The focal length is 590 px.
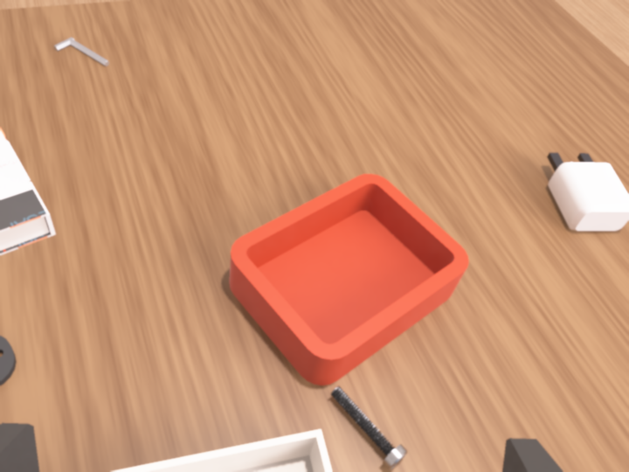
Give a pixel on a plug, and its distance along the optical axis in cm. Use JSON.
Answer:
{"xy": [589, 194], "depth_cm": 34.9}

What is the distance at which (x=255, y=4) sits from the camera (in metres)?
0.47

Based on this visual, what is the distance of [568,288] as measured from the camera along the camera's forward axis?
0.33 metres

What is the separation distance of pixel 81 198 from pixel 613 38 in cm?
224.2

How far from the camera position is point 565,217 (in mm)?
361

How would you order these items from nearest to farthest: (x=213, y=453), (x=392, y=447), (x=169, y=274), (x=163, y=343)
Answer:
(x=213, y=453) < (x=392, y=447) < (x=163, y=343) < (x=169, y=274)

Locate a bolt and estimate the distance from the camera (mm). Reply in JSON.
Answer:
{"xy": [369, 429], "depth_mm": 256}

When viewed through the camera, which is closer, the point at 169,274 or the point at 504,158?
the point at 169,274

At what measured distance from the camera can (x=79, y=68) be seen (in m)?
0.40

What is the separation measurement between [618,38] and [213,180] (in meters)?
2.19

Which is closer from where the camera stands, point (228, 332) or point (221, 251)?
point (228, 332)

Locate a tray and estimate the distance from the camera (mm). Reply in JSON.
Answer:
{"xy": [344, 275], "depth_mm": 313}

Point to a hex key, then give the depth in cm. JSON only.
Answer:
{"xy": [81, 49], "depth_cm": 40.4}

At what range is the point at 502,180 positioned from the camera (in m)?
0.38

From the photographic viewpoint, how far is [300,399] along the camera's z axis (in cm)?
26.9

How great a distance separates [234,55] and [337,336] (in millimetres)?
238

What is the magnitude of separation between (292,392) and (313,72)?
0.813 ft

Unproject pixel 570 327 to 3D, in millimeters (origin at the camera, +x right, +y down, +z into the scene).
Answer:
(137, 49, 316)

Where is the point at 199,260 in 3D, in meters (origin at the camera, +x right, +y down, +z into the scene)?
(-0.060, 0.013, 0.310)

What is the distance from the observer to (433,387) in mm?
282

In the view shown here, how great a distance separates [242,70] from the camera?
41.8cm
